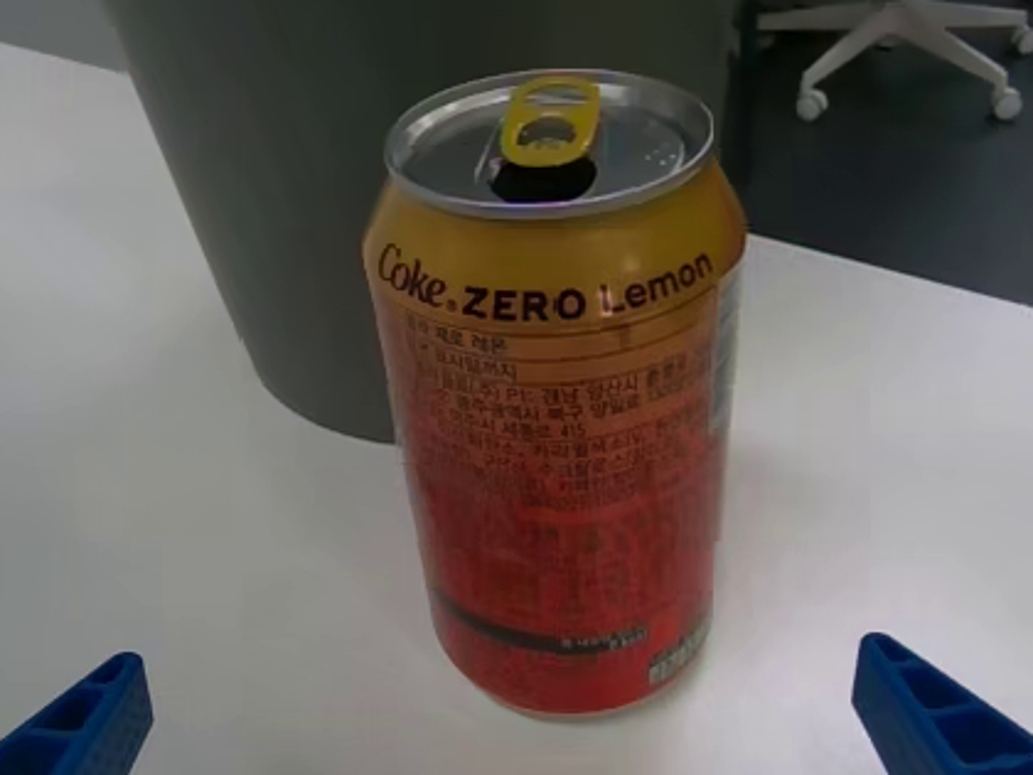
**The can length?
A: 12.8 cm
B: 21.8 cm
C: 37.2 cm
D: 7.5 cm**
A

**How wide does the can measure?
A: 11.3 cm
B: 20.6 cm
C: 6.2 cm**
C

